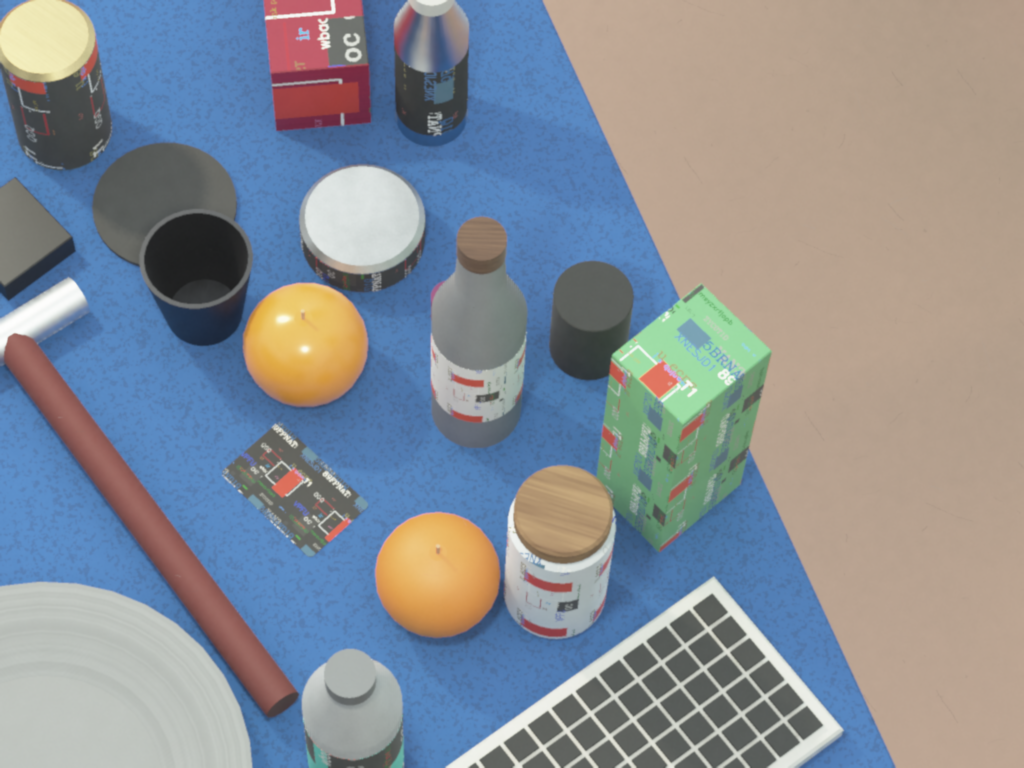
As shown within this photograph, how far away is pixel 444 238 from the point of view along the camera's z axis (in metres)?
1.961

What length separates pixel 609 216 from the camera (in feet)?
6.471

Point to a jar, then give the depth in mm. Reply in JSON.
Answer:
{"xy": [559, 552], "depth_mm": 1712}

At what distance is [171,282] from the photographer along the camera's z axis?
1.920 m

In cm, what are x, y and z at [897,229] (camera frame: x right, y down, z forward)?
(38.4, -15.4, 284.8)

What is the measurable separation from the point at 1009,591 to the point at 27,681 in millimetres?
1165

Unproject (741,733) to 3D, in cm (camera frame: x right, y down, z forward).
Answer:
(14.4, 21.9, 179.0)

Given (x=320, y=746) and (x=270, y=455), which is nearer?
(x=320, y=746)

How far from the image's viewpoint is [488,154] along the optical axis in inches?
78.42

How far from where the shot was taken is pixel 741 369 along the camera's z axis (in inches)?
67.06

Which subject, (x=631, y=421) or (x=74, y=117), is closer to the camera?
(x=631, y=421)

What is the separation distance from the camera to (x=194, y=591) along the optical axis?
1.815 metres

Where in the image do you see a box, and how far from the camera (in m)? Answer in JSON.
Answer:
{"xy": [28, 239], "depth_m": 1.928}

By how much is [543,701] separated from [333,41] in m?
0.476

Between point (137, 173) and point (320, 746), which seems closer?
point (320, 746)

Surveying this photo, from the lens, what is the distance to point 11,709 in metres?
1.798

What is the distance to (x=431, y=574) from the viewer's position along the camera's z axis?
69.85 inches

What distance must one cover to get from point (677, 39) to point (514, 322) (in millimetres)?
1230

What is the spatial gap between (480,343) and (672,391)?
13.6 cm
